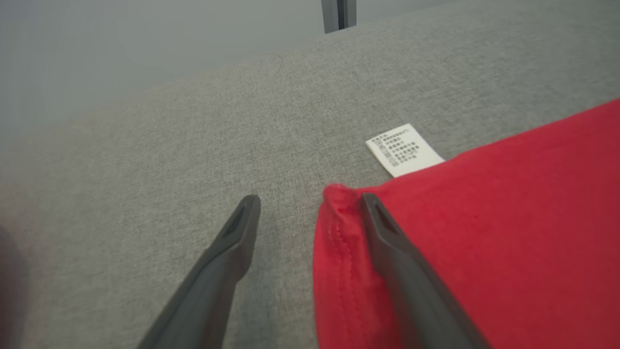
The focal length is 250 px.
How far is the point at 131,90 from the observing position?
0.515 m

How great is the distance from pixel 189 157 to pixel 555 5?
319 mm

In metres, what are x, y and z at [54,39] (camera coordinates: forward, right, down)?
(0.426, -0.441, -0.233)

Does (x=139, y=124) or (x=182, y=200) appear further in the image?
(x=139, y=124)

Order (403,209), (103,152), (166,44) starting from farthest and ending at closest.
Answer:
(166,44), (103,152), (403,209)

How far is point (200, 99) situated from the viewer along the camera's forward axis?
203 mm

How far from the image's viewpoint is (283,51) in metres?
0.243

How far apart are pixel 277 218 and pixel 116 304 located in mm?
75

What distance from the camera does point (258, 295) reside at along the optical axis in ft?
0.309

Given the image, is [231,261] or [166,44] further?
[166,44]

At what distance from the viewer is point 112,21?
428 mm

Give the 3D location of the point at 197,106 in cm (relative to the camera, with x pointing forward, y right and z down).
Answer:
(19.5, -8.6, -5.2)

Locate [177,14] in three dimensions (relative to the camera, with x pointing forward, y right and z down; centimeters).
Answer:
(44.1, -22.9, -27.8)

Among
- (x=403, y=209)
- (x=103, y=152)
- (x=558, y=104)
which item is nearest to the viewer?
(x=403, y=209)

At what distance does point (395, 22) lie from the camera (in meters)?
0.241

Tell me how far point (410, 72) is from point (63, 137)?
284mm

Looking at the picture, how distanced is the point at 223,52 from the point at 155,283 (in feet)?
1.641

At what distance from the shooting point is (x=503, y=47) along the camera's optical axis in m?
0.171

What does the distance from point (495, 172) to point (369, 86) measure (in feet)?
0.305

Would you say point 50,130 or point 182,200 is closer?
point 182,200

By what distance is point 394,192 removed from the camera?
0.108 m

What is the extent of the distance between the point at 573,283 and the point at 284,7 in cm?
53.7

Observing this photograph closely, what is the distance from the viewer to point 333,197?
11.0 cm
